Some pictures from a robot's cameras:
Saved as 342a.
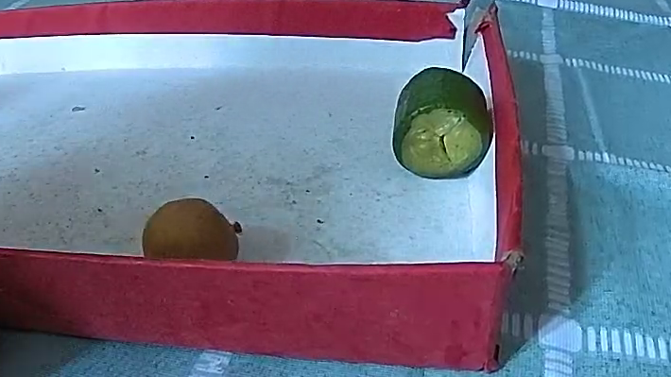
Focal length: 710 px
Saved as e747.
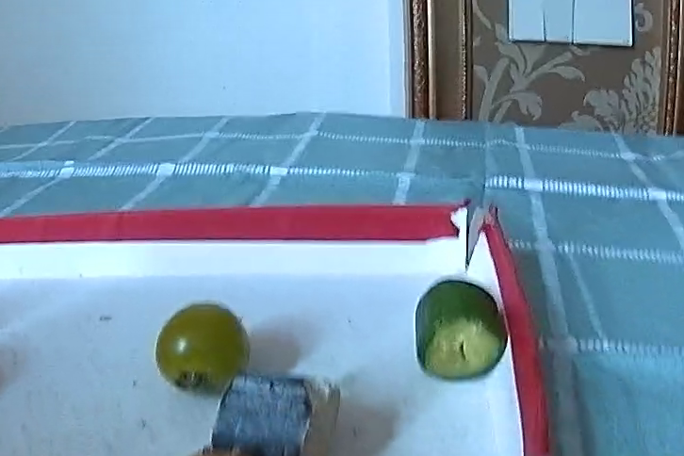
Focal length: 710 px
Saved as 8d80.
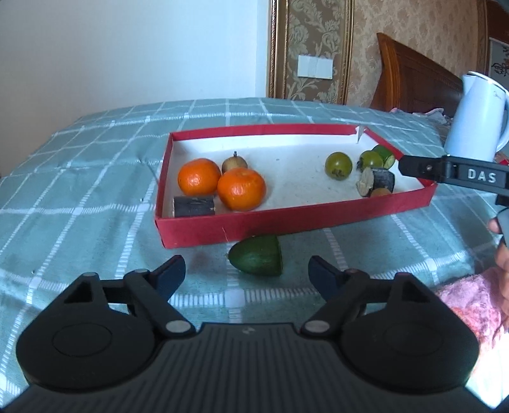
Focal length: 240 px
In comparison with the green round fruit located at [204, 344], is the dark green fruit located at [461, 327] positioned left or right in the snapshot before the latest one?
Right.
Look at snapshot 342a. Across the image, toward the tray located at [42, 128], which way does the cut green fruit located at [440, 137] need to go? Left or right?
Left.
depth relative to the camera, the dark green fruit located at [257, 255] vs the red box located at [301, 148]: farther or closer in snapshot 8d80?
Closer.
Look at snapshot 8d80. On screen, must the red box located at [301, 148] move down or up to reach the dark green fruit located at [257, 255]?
Down.
